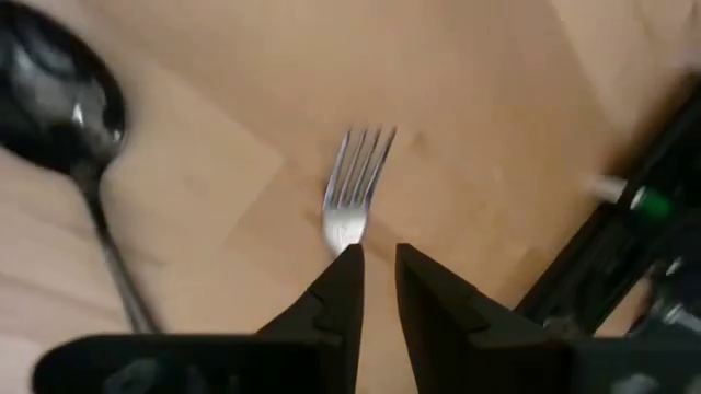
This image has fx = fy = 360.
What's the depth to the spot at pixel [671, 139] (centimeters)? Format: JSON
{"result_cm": 25}
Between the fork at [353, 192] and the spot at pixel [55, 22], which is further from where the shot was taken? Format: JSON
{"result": "fork at [353, 192]"}
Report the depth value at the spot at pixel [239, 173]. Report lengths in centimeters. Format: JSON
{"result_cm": 16}
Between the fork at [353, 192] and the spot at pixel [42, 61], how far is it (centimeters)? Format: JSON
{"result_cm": 13}
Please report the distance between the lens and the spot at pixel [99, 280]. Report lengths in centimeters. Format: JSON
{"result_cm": 15}
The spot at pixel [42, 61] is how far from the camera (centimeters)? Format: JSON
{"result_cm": 11}
